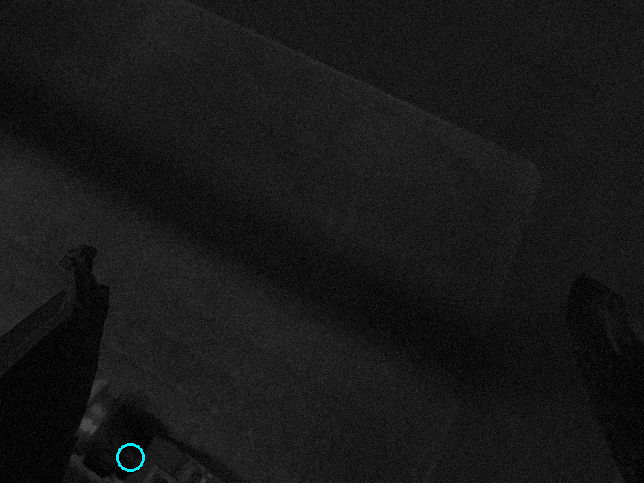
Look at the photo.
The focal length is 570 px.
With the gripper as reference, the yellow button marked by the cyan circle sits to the left.
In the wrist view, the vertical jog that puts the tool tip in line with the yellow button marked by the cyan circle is 16.3 cm down.
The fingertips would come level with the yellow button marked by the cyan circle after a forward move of 7.3 cm.
